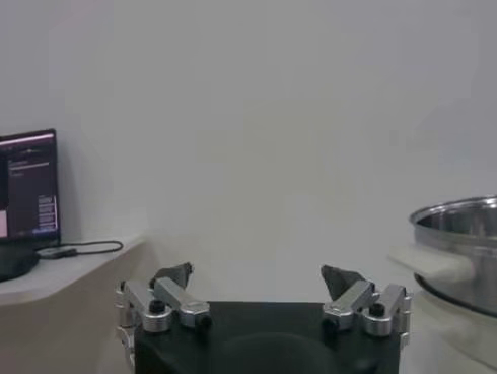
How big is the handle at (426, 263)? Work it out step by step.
Real size ~ 8.6 cm
Edge pixels: (388, 254), (474, 275)
Size in the image = sqrt((474 - 388)**2 + (275 - 254)**2) = 89 px
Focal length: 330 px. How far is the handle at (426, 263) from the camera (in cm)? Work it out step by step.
Depth = focal length * real size / size in the image = 330 * 8.6 / 89 = 31.9 cm
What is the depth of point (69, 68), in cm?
73.8
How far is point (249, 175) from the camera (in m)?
0.703
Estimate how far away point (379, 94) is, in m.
0.665
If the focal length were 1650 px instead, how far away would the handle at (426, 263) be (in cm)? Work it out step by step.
Depth = focal length * real size / size in the image = 1650 * 8.6 / 89 = 159.4 cm
